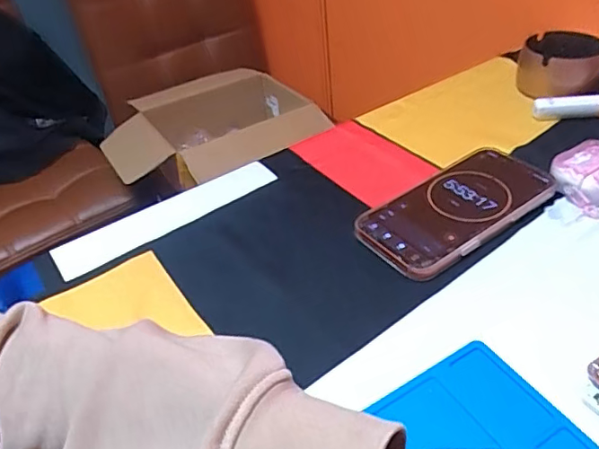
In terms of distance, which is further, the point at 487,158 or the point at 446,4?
the point at 446,4

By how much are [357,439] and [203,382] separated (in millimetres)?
85

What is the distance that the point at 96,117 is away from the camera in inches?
51.79

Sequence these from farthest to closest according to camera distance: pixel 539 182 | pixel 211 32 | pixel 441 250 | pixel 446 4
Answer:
pixel 446 4 > pixel 211 32 > pixel 539 182 > pixel 441 250

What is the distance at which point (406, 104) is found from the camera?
23.66 inches

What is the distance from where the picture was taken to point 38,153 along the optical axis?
1.151 m

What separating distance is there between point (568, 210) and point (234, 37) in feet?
3.400

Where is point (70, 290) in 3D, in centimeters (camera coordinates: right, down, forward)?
(-17.9, 5.1, 41.9)

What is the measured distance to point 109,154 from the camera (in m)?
0.970

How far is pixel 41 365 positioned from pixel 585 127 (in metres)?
0.524

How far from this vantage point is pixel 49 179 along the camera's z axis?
1146mm

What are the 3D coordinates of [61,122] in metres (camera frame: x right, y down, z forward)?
(-0.559, -0.240, 1.249)

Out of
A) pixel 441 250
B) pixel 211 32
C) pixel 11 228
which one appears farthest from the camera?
pixel 211 32

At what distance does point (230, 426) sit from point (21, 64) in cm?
116.6

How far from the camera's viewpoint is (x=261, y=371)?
264 mm

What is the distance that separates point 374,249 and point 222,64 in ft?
3.402

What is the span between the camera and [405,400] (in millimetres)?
314

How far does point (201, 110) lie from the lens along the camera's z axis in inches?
44.74

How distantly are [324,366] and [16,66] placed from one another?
1.119 meters

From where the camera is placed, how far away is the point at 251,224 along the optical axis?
0.454 metres

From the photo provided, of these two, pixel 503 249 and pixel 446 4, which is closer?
pixel 503 249

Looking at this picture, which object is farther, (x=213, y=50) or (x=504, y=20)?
(x=504, y=20)

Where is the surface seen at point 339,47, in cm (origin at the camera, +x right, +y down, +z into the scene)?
(10.6, -47.5, 140.6)
